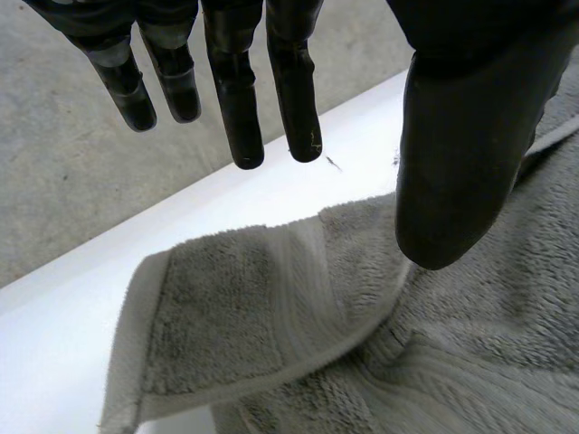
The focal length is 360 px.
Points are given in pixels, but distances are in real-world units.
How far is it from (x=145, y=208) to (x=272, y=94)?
32.4 centimetres

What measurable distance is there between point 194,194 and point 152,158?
0.323 feet

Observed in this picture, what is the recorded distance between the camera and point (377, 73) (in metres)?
0.835

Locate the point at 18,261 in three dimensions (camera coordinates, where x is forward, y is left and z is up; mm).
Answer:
(514, 397, -61)

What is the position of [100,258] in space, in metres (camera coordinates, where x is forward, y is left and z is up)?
(0.460, 0.247, -0.050)

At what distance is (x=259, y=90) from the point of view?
0.679 meters

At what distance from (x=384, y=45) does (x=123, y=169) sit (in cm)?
64.9

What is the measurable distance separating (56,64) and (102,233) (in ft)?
0.829

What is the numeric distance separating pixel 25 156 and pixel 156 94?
0.681 feet

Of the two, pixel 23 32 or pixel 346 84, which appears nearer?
pixel 23 32

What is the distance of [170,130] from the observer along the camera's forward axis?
602 mm

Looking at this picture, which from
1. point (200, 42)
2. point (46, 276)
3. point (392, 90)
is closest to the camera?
point (46, 276)

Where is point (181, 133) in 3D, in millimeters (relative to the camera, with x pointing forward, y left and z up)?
(612, 188, 150)

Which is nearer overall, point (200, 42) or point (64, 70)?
point (64, 70)

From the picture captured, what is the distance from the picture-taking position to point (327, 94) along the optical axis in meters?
0.768

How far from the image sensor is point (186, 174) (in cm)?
62.8

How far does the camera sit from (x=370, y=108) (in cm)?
67.4

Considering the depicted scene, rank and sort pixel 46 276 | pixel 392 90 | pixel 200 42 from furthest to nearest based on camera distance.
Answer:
pixel 392 90 > pixel 200 42 > pixel 46 276

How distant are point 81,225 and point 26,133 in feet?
0.491

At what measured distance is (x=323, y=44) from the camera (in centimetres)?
74.0

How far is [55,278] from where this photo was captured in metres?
0.454

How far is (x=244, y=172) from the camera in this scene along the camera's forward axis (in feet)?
1.944

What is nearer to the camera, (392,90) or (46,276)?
(46,276)
